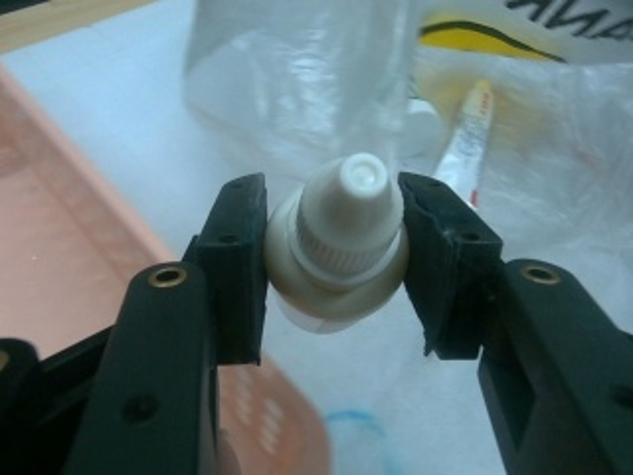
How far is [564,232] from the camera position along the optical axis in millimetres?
274

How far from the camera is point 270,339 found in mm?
216

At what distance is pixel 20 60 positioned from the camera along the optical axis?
33.4cm

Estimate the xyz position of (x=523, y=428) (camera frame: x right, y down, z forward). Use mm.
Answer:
(33, 31, 70)

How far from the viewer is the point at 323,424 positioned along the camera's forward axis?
0.117 meters

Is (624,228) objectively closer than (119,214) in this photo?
No

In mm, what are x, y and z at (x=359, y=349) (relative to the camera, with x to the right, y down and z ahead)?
(21, 57, 218)

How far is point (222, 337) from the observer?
0.085m

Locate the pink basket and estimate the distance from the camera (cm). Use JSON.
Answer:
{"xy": [8, 216], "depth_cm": 24.3}

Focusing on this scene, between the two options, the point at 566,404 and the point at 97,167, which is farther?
the point at 97,167

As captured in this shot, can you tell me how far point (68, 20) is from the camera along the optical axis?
397 mm

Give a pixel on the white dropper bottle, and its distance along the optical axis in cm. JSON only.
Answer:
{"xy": [339, 246], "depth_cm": 8.6}

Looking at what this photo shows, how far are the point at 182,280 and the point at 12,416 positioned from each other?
0.031 metres

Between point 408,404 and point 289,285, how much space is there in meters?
0.136

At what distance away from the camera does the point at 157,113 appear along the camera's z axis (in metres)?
0.308

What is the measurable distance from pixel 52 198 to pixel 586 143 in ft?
1.221

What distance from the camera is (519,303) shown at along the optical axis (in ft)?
0.232

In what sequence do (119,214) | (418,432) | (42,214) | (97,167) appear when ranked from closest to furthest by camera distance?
(119,214), (418,432), (42,214), (97,167)
